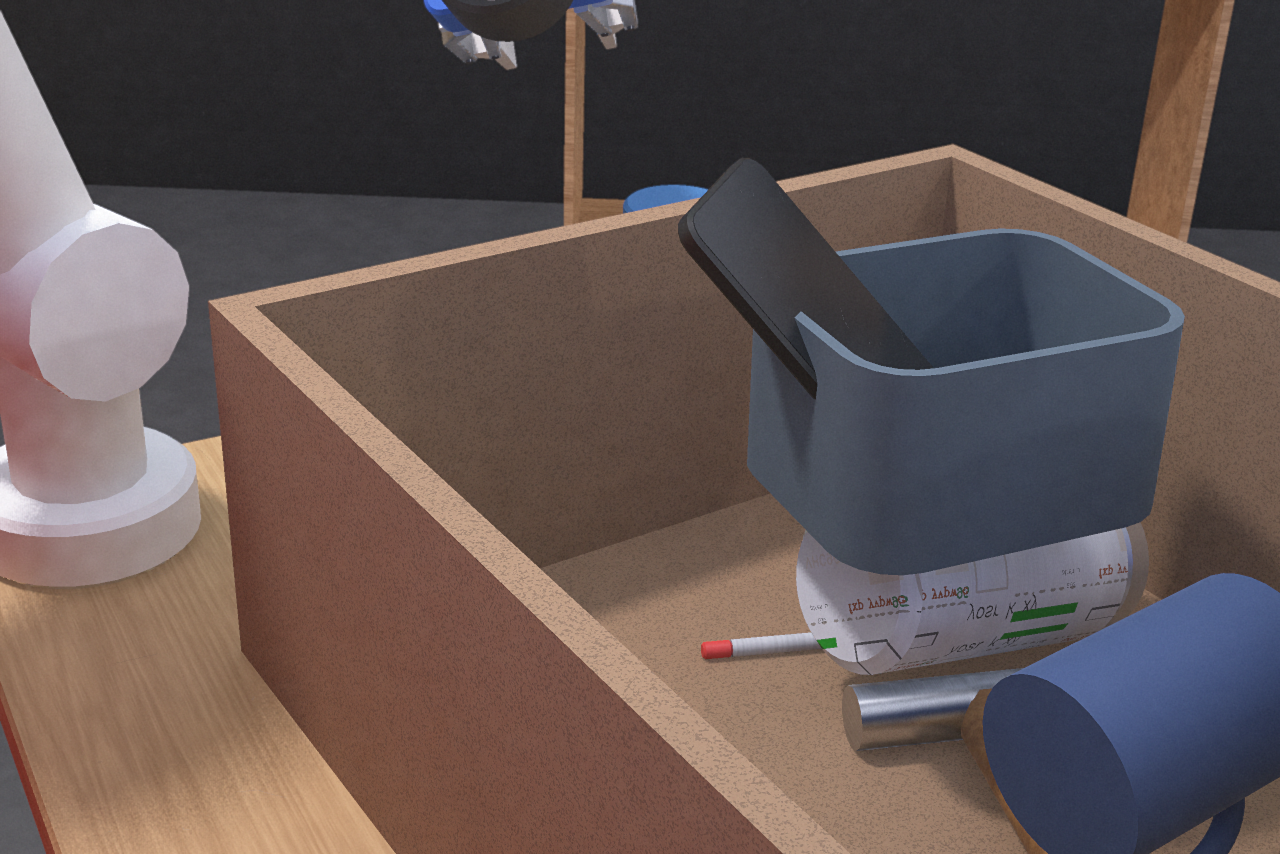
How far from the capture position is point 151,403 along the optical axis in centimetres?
281.2

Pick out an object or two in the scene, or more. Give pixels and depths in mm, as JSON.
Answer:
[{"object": "bin", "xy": [976, 423], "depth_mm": 621}]

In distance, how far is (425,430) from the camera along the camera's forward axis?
0.75m

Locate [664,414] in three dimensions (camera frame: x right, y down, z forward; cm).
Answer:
(1.2, -0.6, 82.7)

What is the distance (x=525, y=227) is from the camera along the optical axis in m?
3.55

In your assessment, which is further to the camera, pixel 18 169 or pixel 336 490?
pixel 18 169

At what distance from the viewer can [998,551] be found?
65.3cm

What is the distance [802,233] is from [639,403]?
160 mm

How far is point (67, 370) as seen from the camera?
2.453 feet

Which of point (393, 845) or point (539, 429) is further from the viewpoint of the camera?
point (539, 429)

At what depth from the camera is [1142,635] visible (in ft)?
1.88

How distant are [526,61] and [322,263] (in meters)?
0.61

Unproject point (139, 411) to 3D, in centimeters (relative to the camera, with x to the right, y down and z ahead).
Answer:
(-23.8, -0.7, 81.4)

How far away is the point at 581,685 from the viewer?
481 millimetres

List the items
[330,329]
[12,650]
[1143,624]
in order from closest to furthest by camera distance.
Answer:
1. [1143,624]
2. [330,329]
3. [12,650]

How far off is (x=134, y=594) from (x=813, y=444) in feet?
1.12

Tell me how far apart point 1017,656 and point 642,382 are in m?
0.21

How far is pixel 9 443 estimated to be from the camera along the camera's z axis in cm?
79.8
